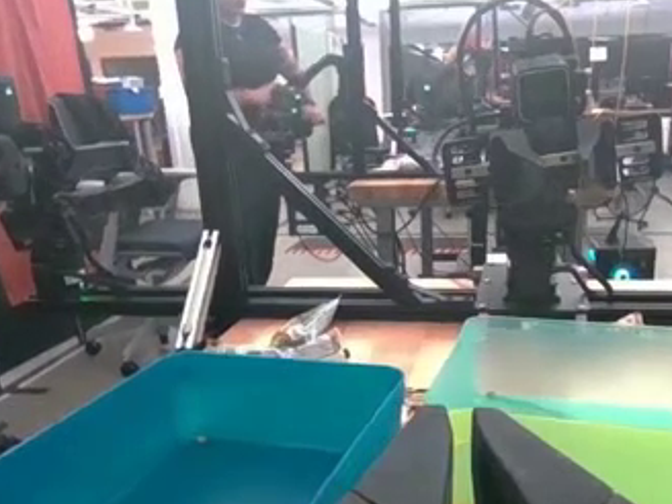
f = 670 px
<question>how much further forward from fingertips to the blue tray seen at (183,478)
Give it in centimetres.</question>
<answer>28.8 cm</answer>
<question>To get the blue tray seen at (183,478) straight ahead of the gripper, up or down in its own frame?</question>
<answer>down</answer>
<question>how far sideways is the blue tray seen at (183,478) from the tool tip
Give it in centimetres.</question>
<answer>16.3 cm left</answer>
